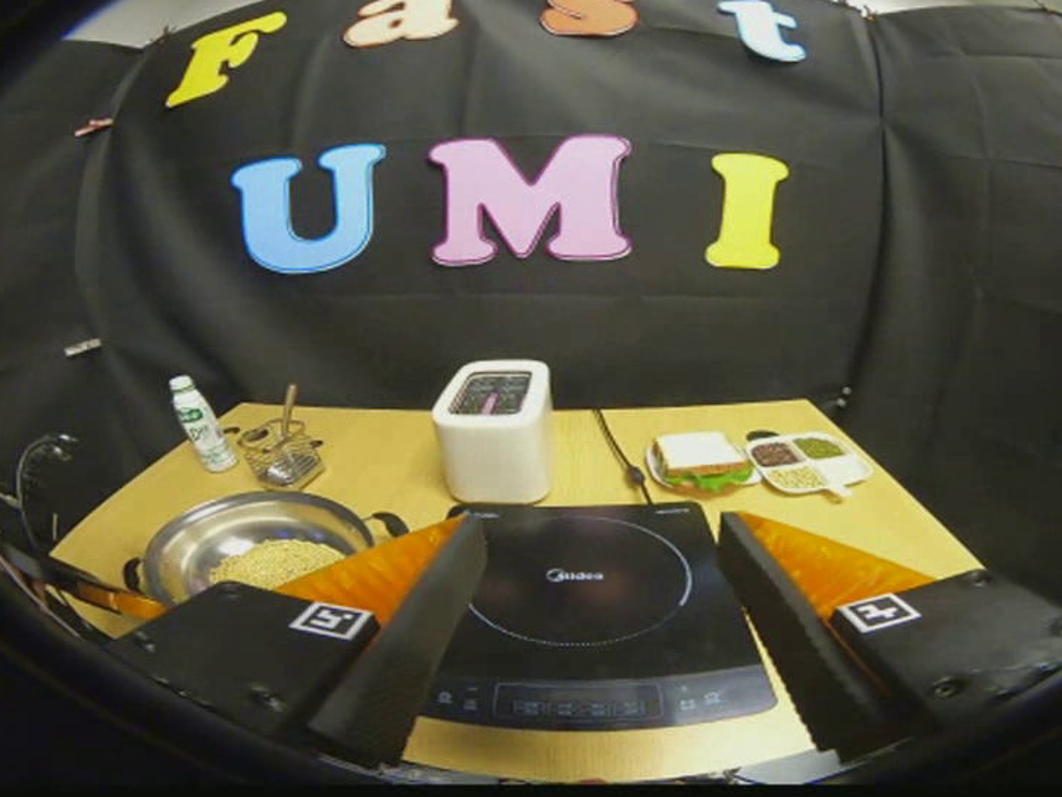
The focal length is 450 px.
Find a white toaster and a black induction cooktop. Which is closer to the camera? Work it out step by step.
White toaster: at (492, 410), depth ≈ 50.3 cm
Black induction cooktop: at (602, 641), depth ≈ 27.3 cm
Depths: 27.3 < 50.3
Closer: black induction cooktop
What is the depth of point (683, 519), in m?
0.430
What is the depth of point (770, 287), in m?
0.846
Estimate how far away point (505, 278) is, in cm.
79.8
